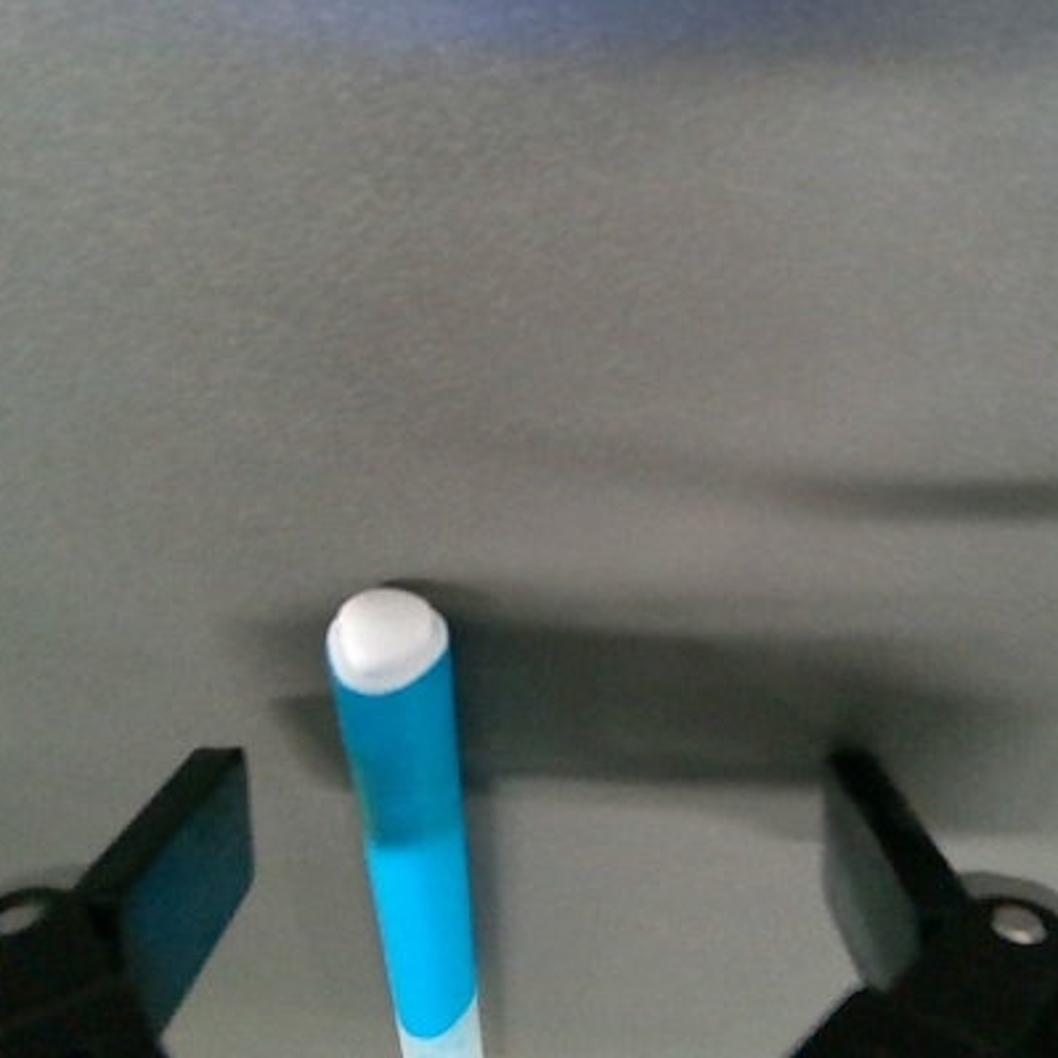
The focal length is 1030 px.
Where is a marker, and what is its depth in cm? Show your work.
Position in the image: (399, 820)
Edge pixels: (364, 828), (465, 820)
Span in pixels = sqrt((465 - 364)^2 + (828 - 820)^2) = 101 px
Real span ≈ 1.4 cm
Depth = focal length * real span / span in pixels = 1030 * 1.4 / 101 = 14.3 cm
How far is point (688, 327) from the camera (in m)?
0.102
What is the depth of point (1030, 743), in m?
0.129
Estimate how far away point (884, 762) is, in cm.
13.5
